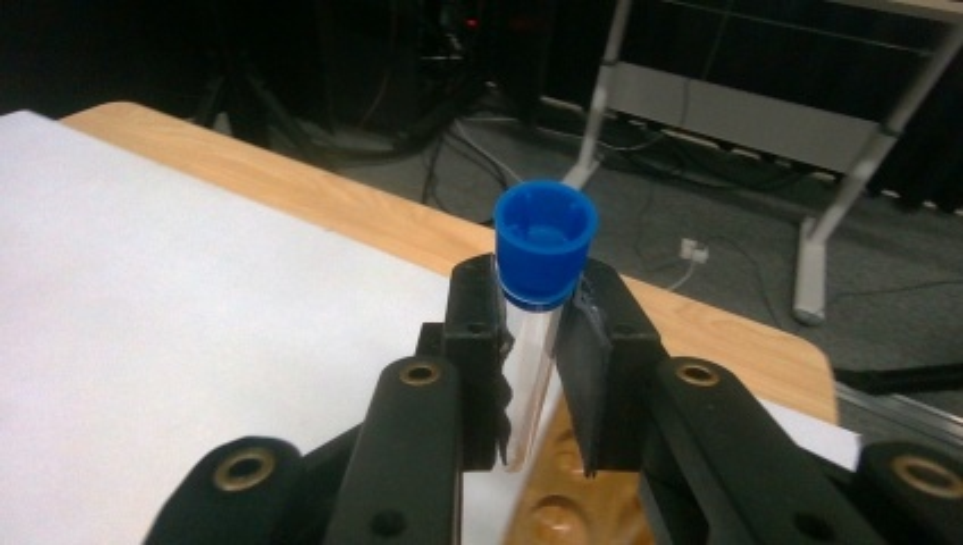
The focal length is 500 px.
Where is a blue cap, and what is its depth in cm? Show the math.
Pixel: (553, 214)
Opposite edges: (546, 180), (546, 309)
Size in the image = 309 - 180 = 129 px
True size ~ 2.1 cm
Distance = focal length * true size / size in the image = 500 * 2.1 / 129 = 8.1 cm
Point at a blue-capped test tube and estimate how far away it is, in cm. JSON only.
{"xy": [525, 228], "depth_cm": 8.0}
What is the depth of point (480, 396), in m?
0.079
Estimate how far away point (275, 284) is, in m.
0.362
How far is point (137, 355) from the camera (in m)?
0.307
